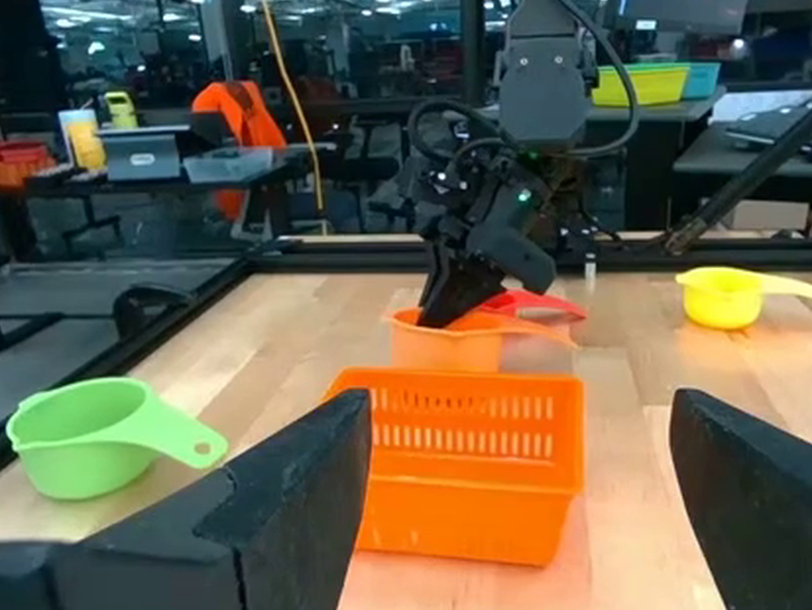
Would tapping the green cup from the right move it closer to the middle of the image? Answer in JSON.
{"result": "no"}
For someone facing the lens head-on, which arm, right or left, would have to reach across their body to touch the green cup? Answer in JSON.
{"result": "left"}
